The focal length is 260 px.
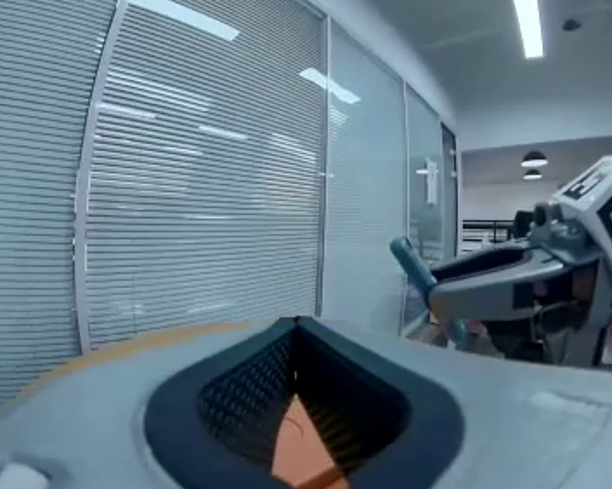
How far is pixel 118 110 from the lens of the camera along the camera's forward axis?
2.157 ft

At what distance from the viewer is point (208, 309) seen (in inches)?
39.31

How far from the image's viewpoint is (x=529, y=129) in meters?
2.815

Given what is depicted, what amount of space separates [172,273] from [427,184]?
250.5 cm

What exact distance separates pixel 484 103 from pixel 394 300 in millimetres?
3360

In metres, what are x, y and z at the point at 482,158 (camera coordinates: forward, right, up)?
(3.952, 3.171, 1.416)

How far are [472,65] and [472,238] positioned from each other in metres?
2.689

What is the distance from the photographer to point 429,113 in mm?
2525

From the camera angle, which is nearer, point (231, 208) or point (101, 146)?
point (101, 146)

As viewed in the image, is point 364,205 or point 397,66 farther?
point 397,66

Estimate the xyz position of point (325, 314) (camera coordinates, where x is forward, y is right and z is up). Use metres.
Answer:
(1.503, 0.108, -0.403)

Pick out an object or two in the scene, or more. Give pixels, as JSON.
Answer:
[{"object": "orange box", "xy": [311, 481]}]

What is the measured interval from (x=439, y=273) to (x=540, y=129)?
4.365 m

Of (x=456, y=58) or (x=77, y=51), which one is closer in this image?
(x=77, y=51)

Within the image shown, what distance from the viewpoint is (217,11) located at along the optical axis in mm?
802

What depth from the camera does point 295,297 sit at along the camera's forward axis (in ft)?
4.367

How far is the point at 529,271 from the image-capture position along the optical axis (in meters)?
0.148

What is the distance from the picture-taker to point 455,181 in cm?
348.6
